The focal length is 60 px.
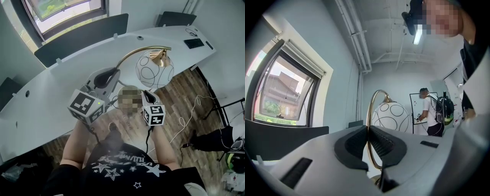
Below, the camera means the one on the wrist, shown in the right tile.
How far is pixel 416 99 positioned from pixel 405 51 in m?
1.96

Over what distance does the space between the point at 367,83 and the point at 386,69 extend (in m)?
1.03

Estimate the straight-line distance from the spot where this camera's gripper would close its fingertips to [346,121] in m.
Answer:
1.08

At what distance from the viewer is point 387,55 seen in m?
1.93

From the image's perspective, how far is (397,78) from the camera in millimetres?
2015

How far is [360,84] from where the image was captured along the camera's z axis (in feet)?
5.92

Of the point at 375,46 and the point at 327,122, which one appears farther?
the point at 375,46

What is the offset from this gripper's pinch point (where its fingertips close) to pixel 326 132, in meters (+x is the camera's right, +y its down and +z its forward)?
(-0.431, 0.298, 0.352)

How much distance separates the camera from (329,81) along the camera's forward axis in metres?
0.68

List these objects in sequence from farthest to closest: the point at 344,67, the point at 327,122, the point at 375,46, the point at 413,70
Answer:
the point at 413,70
the point at 375,46
the point at 344,67
the point at 327,122

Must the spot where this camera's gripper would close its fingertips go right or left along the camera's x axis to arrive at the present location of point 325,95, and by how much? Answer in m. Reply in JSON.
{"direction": "left", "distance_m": 0.514}

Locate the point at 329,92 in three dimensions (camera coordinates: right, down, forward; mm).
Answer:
(-492, -69, 658)

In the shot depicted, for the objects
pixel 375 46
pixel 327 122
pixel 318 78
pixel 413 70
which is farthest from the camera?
pixel 413 70

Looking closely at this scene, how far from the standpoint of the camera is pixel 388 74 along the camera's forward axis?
2.11m

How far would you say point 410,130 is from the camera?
4.492 feet

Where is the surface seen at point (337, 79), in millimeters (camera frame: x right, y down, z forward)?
(-474, -285, 831)

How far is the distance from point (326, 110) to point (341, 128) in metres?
0.44

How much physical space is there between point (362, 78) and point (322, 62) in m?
1.48

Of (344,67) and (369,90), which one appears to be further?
(369,90)

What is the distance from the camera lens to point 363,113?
186.4cm

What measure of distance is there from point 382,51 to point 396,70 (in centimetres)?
97.7

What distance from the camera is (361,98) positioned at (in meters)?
1.80

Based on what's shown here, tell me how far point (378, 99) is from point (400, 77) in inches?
47.96

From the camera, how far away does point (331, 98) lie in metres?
0.70

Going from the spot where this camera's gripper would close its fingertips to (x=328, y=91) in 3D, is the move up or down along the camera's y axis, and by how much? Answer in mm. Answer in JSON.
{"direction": "up", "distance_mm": 136}

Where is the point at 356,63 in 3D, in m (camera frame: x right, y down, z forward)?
(-0.344, -1.116, 1.712)

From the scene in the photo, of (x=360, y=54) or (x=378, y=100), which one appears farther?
(x=378, y=100)
